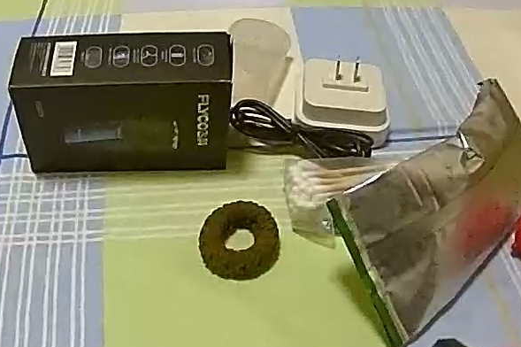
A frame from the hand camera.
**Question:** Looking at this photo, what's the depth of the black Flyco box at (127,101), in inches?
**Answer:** 14.6 inches

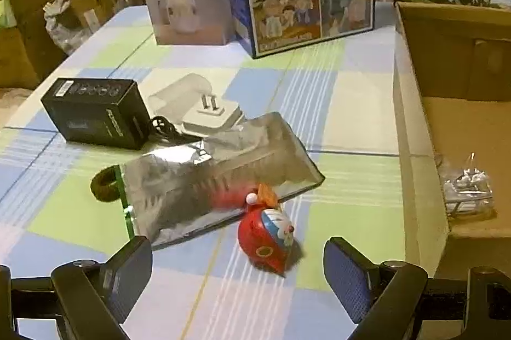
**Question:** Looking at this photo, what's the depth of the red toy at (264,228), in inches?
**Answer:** 12.5 inches

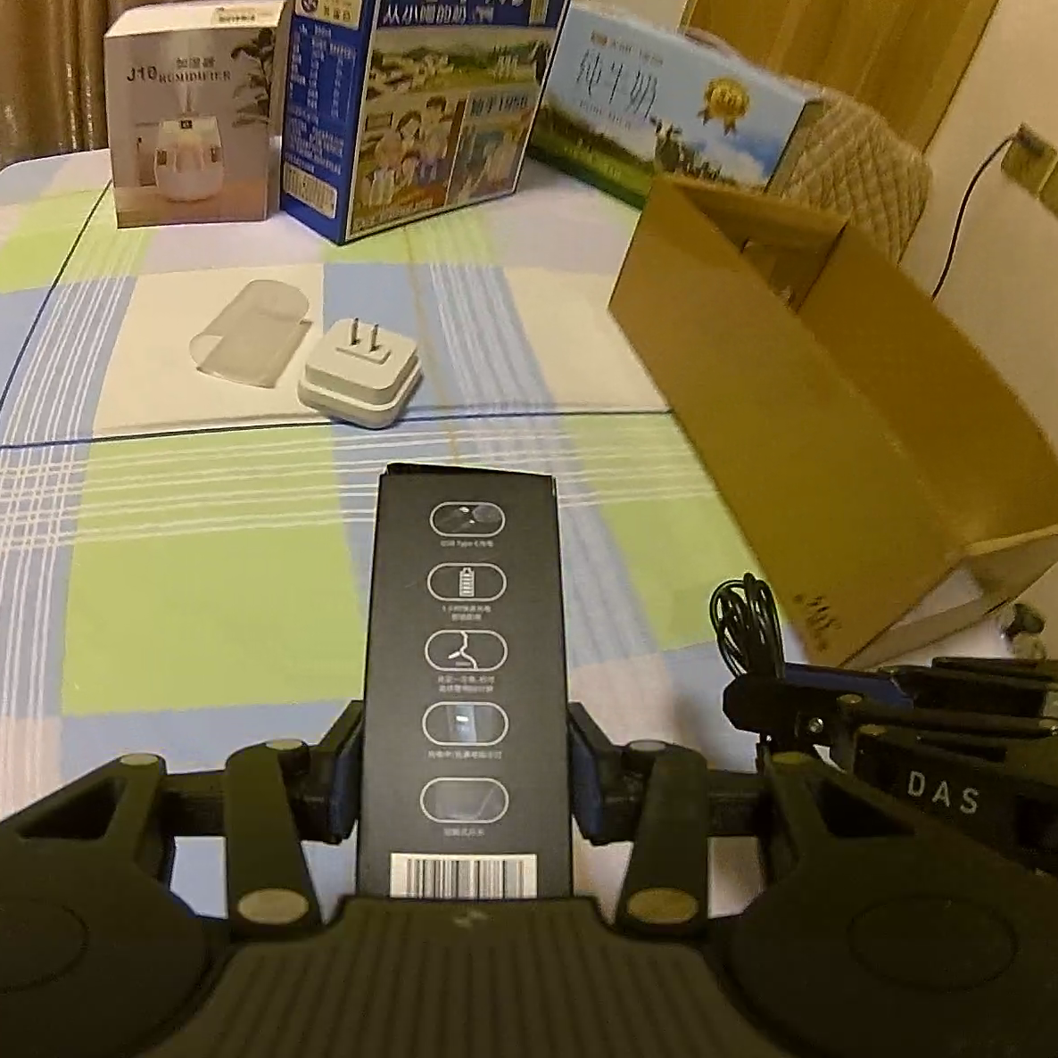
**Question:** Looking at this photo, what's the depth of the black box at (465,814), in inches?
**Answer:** 4.7 inches

